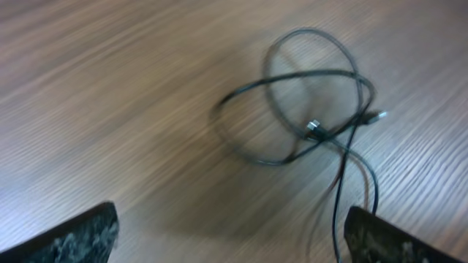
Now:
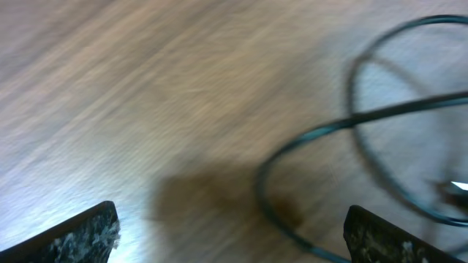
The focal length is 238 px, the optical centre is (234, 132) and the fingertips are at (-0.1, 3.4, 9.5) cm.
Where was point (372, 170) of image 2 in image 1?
[272, 109]
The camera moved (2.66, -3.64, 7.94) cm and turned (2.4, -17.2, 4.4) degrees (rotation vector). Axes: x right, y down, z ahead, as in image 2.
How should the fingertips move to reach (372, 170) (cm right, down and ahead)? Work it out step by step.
Same point in image 1: (272, 109)
Lens distortion: small
With the camera's turn undone = (272, 109) rotated by (-2.4, 17.2, -4.4) degrees = (349, 111)
Parallax in y = 111 − 170 = -59 px
Pixels from centre = 111 − 132 = -21 px
Depth = (focal length × move down − pixels from centre × move ahead) ÷ parallax = (238 × (-3.64) − (-21) × 7.94) ÷ (-59) = (-866.32 − (-166.74)) ÷ (-59) = -699.58 ÷ (-59) = 11.9 cm
Right of the camera = (x − centre x) × depth ÷ focal length = (372 − 234) × 11.9 ÷ 238 = 6.9 cm
Down from the camera = (y − centre y) × depth ÷ focal length = (170 − 132) × 11.9 ÷ 238 = 1.9 cm
Offset = (right, down, depth) − fingertips = (6.9, 1.9, 11.9) − (-0.1, 3.4, 9.5) = (7.0, -1.5, 2.4) cm
Would closing now pinch that exact spot? no
